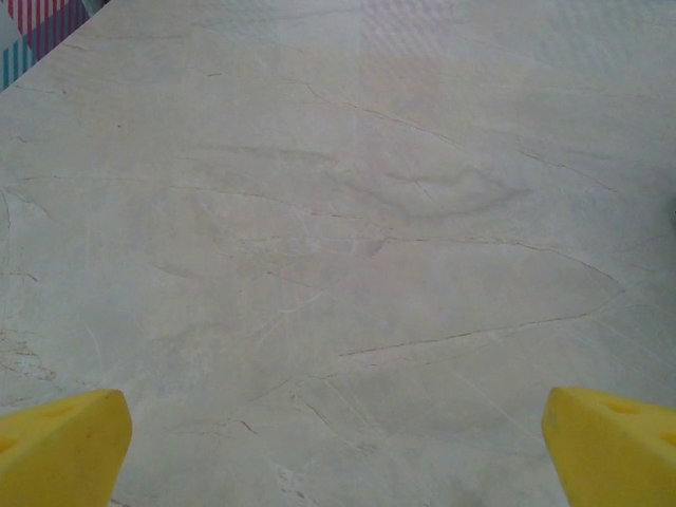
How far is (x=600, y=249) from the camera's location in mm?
180

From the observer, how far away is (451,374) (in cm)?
14.8

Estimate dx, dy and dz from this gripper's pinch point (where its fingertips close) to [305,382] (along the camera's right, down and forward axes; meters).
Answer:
(-0.010, 0.010, 0.054)

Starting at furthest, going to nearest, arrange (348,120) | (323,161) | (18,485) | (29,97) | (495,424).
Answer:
(29,97)
(348,120)
(323,161)
(495,424)
(18,485)

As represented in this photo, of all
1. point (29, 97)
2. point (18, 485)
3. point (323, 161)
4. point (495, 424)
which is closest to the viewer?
point (18, 485)

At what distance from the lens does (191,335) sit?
0.523 ft

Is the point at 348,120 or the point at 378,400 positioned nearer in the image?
the point at 378,400

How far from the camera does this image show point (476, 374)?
0.147 meters

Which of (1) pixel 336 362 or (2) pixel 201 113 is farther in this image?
(2) pixel 201 113

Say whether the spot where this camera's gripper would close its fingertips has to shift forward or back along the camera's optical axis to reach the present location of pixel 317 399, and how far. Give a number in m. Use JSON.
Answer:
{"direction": "forward", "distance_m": 0.051}

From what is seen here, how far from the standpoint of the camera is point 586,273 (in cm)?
17.2

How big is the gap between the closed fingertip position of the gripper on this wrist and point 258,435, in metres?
0.056

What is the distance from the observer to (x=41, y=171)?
0.221m

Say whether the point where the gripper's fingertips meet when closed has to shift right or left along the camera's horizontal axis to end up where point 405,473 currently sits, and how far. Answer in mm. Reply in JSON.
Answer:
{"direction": "right", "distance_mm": 22}

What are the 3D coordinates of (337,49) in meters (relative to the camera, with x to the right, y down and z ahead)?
(0.004, -0.146, 0.293)

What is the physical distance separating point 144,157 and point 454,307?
17.9cm

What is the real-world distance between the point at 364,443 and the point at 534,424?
57 mm

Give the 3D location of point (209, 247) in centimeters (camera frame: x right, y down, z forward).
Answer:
(-5.5, -0.3, 18.6)

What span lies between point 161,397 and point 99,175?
13.3cm

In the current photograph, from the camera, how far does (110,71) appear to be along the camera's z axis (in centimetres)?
28.3

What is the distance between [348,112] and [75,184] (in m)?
0.154

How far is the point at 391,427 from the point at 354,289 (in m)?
0.055

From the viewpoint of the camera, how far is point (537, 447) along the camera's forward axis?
0.434 feet

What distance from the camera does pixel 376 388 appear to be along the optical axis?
0.145 metres

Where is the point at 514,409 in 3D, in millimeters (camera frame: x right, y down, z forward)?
(62, 52, 140)

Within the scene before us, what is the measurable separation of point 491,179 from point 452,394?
4.52 inches

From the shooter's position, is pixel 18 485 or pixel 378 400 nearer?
pixel 18 485
